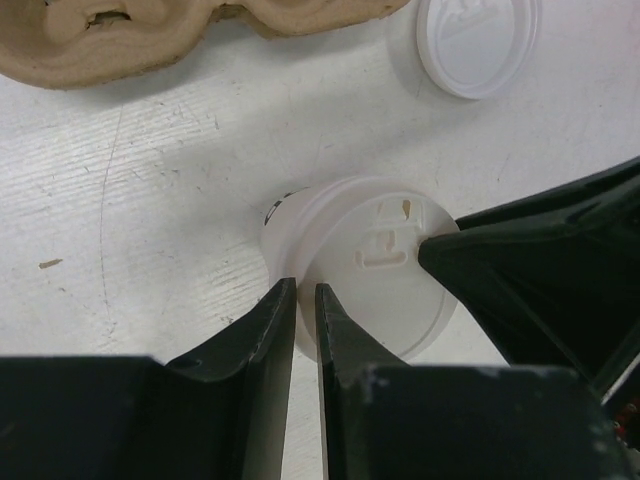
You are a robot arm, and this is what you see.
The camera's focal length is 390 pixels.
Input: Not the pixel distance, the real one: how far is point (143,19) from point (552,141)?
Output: approx. 31.4 centimetres
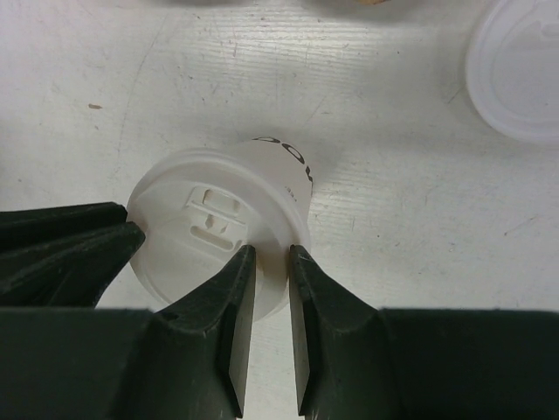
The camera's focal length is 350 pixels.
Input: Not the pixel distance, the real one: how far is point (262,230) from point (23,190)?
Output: approx. 30.6 centimetres
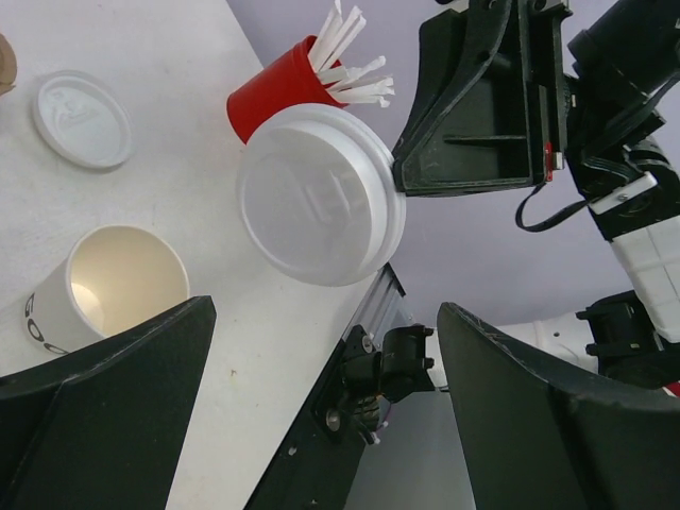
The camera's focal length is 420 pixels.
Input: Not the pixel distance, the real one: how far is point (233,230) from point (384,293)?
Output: approx. 38.7 centimetres
